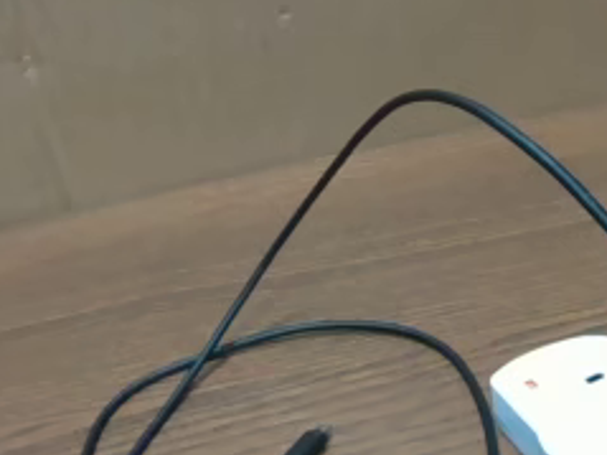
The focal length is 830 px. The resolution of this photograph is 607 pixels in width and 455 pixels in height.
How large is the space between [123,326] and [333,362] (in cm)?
13.9

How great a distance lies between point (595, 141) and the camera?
1.843 feet

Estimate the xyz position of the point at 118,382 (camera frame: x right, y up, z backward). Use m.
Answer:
(-0.097, -0.081, -0.438)

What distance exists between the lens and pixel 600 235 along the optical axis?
18.25 inches

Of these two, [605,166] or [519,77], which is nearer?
[605,166]

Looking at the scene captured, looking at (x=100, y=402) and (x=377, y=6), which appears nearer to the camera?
(x=100, y=402)

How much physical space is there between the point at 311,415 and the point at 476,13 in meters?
0.34

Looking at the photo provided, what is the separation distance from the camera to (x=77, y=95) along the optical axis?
2.001 ft

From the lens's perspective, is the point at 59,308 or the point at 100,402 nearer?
the point at 100,402

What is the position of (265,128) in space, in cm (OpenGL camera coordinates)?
(-2.9, 7.6, -62.5)

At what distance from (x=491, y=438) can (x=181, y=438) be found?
0.464 feet

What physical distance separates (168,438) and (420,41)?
34.8 centimetres

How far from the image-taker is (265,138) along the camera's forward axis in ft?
2.06

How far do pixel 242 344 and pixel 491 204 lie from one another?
0.606 feet

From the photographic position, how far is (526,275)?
17.47 inches

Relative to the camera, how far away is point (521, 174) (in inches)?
21.40

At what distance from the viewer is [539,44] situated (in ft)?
1.98

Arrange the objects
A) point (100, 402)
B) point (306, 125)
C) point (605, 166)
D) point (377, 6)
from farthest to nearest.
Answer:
point (306, 125) > point (377, 6) > point (605, 166) > point (100, 402)

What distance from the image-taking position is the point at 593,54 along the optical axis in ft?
2.00

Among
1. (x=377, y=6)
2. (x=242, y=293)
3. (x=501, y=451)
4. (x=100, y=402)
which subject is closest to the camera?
(x=501, y=451)

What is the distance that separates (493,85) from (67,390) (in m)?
0.38

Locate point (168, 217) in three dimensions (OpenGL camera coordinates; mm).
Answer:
(-97, 8, -600)

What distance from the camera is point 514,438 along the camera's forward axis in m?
0.33
